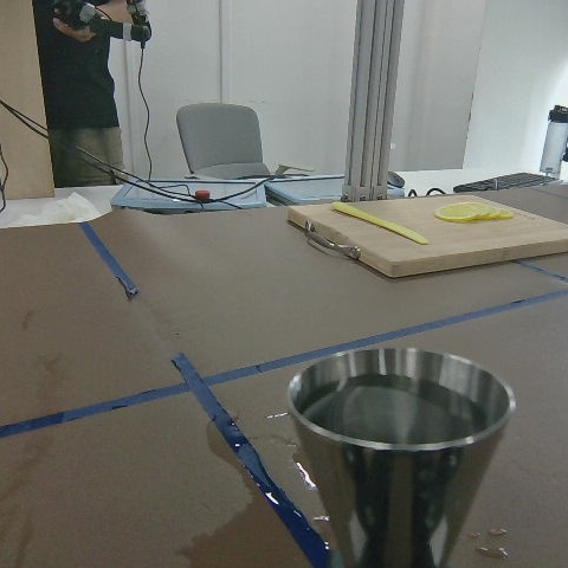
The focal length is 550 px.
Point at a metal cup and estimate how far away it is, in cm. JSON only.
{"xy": [379, 423], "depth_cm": 20.7}
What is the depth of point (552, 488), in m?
0.279
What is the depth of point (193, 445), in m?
0.291
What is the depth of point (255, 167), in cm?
242.4
